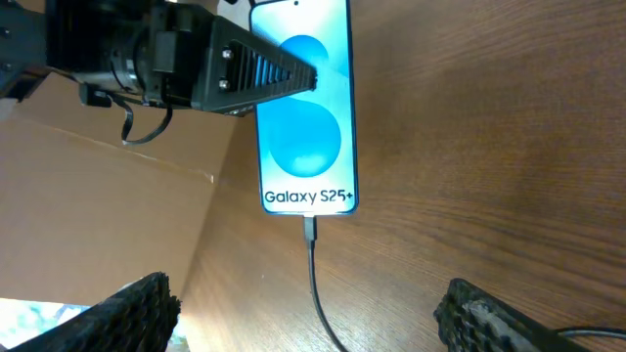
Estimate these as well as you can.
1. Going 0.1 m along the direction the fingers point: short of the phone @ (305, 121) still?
Yes
